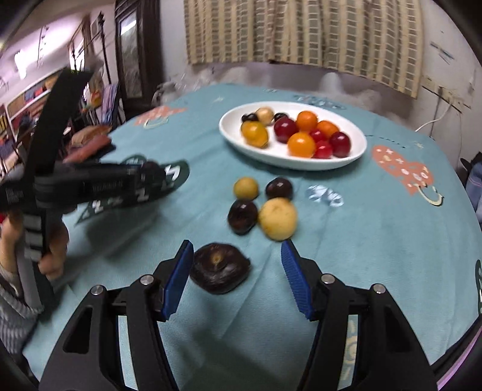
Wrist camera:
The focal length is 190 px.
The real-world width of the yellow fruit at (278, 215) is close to 1.4 in.
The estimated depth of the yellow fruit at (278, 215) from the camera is 6.1 in.
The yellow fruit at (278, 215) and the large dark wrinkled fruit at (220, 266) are 2.6 in apart.
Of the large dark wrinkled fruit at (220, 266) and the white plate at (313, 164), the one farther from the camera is the white plate.
